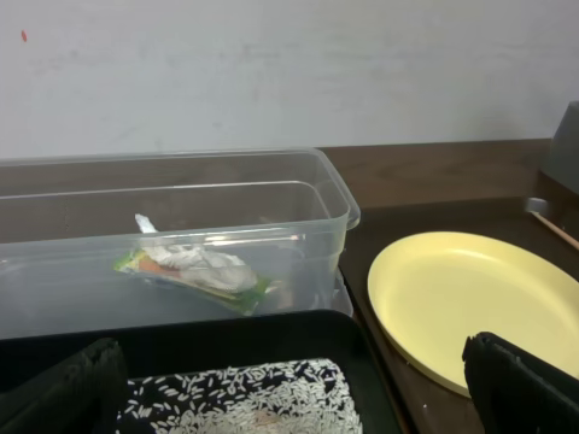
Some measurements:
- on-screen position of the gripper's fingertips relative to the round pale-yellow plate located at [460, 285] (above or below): below
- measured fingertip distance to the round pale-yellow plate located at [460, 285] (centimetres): 30
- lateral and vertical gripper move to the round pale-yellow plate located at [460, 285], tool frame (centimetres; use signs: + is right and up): 15, -14
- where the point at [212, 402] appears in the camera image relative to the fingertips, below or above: below
